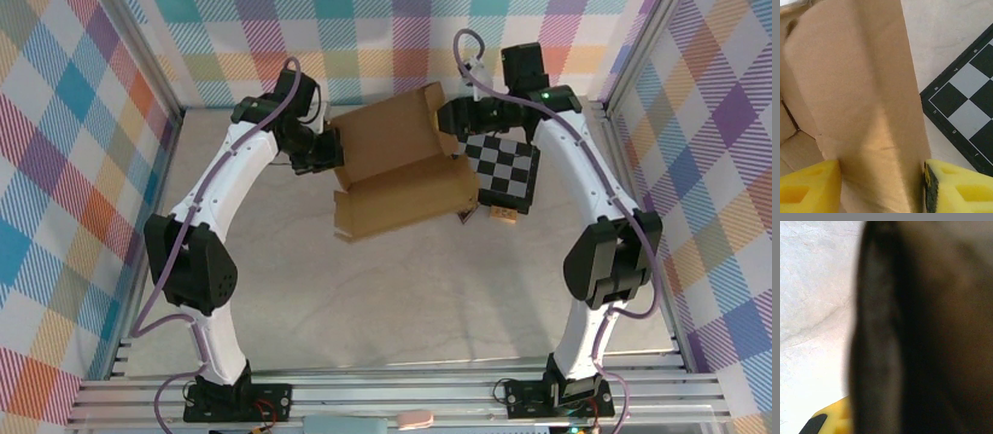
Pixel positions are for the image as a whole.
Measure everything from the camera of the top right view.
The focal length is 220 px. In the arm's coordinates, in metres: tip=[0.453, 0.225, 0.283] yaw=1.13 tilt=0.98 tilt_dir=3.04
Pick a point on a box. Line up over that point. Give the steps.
Box: pixel (852, 64)
Where the gripper would land: (881, 171)
Offset right in the image ≈ 0.011 m, after correcting for the viewing angle (in raw pixels, the point is left of the landing spot)
Offset up in the image ≈ 0.025 m
Image right, in the arm's axes = (cos(yaw), sin(yaw)) = (cos(1.13), sin(1.13)) = (0.427, 0.904)
Image up, in the arm's axes = (-sin(yaw), cos(yaw)) = (-0.904, 0.427)
Move = offset right * image right + offset up * image up = 0.011 * (0.427, 0.904) + 0.025 * (-0.904, 0.427) = (-0.018, 0.021) m
Goal = tip + move = (0.453, 0.225) + (-0.018, 0.021) = (0.435, 0.246) m
Distance to move = sqrt((-0.018)^2 + 0.021^2) = 0.028 m
Lined up before moving (within 0.02 m)? 0.028 >= 0.02, so no
